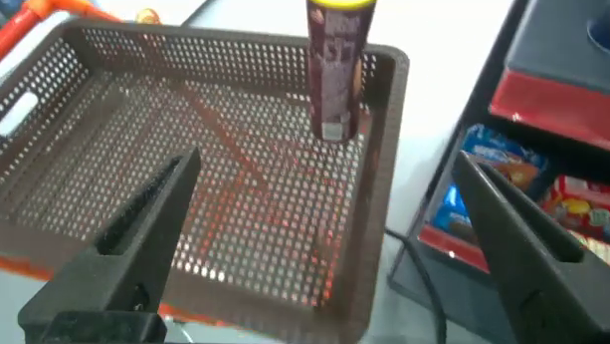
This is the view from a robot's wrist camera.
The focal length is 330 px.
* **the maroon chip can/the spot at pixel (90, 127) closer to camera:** maroon chip can
